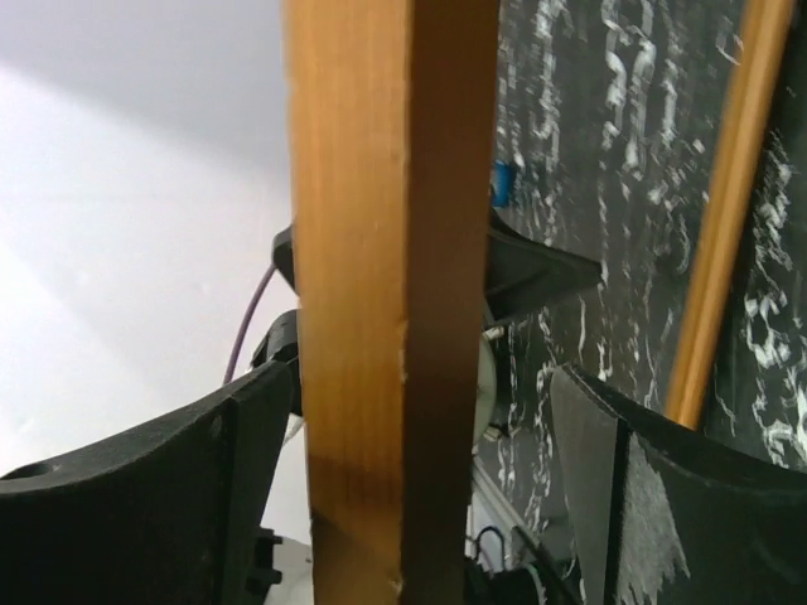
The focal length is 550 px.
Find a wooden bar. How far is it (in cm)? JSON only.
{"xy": [734, 192], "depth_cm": 32.4}
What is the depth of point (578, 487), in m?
0.119
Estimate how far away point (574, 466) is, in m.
0.122
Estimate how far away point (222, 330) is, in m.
0.827
